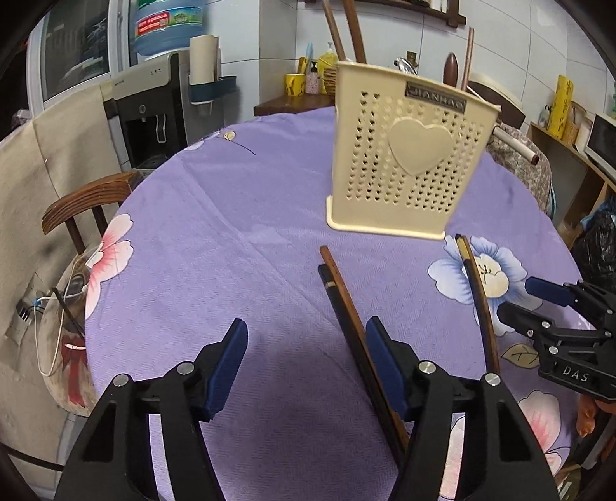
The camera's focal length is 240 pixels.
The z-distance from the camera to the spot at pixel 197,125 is 0.676 m.
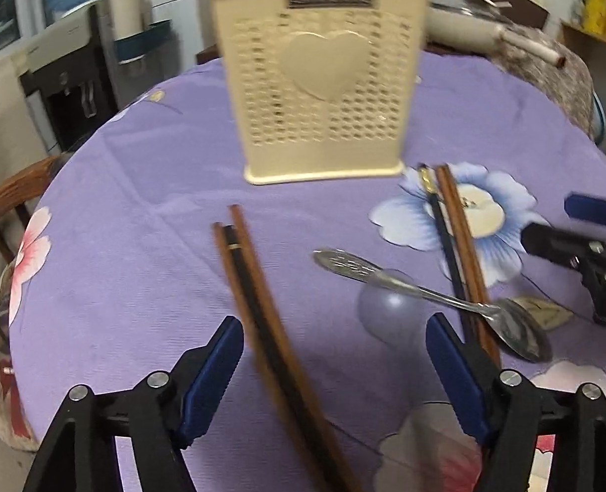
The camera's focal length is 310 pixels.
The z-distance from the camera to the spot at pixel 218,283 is 0.184 m.
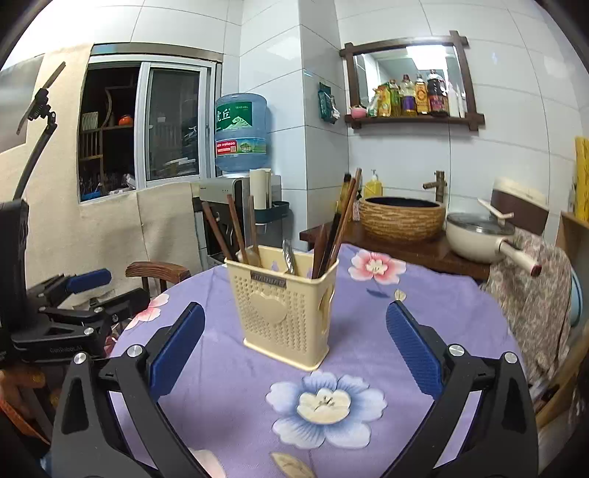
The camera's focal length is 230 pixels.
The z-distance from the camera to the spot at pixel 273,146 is 1.080 m.
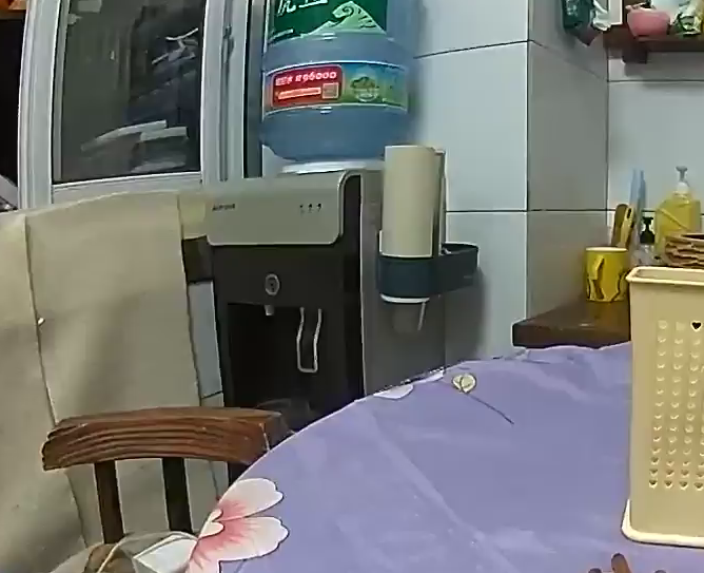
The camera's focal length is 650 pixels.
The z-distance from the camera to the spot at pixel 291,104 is 1.035 m.
